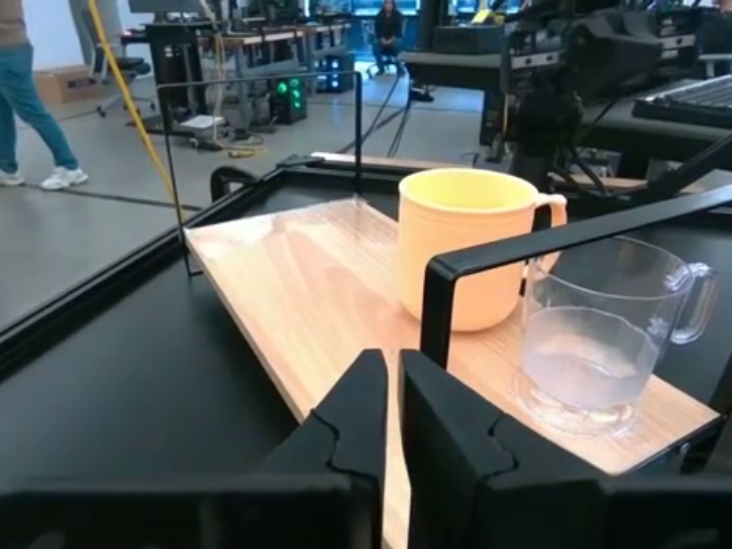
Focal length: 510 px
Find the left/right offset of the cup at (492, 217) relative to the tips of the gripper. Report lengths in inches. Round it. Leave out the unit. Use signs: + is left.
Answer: -3
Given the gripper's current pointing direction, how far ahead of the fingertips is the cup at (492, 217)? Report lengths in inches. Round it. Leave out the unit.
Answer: 8
